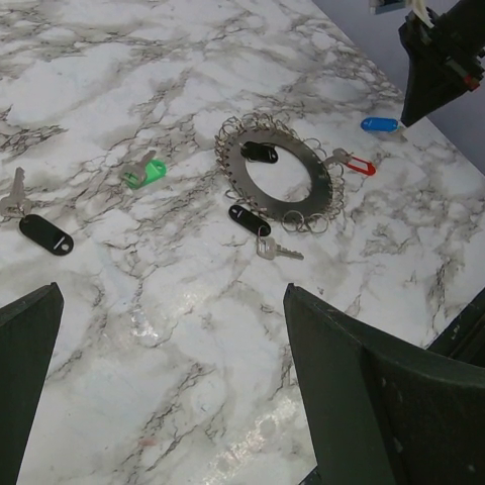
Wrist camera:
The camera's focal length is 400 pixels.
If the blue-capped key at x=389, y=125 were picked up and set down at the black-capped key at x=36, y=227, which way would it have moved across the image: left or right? Left
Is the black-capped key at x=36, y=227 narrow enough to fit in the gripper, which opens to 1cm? No
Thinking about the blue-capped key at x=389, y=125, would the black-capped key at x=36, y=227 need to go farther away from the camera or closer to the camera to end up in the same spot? Farther
